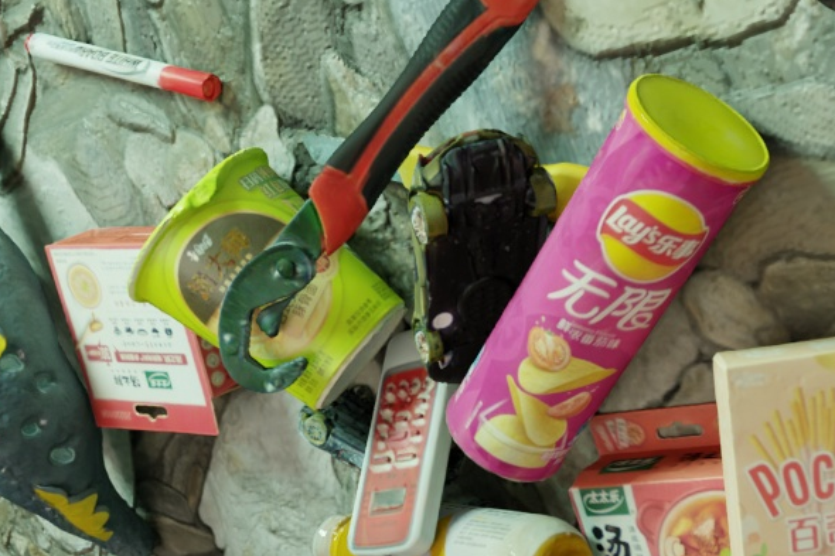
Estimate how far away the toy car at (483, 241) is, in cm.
66.8
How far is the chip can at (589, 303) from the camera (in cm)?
63.3
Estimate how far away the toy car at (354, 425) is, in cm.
77.5
